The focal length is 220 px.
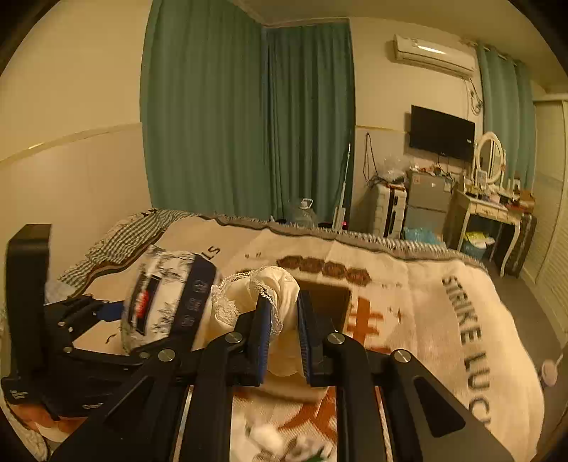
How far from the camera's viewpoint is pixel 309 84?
6.064 feet

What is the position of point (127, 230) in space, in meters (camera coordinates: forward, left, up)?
(0.744, 0.648, 0.033)

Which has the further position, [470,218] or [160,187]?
[470,218]

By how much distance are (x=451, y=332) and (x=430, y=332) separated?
4.7cm

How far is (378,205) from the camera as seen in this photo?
169.7 centimetres

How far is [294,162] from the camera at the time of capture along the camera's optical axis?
2.269 meters

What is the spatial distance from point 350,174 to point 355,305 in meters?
1.886

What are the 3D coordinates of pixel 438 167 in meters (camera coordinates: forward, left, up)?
(1.521, -1.383, 0.632)

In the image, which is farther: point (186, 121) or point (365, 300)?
point (186, 121)

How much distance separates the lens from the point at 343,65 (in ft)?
5.405

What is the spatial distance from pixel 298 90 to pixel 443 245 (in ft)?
6.601

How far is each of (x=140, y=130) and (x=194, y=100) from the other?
518 millimetres

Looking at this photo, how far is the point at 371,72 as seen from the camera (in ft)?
5.087

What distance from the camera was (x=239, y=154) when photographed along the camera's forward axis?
1.774m

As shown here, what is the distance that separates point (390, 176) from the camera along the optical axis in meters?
1.639

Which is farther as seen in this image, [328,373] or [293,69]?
[293,69]

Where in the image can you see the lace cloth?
(285,288)

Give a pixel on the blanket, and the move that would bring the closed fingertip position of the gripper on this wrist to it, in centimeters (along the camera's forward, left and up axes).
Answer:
[408,284], offset (36.5, -32.4, -8.3)

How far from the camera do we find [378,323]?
413 millimetres
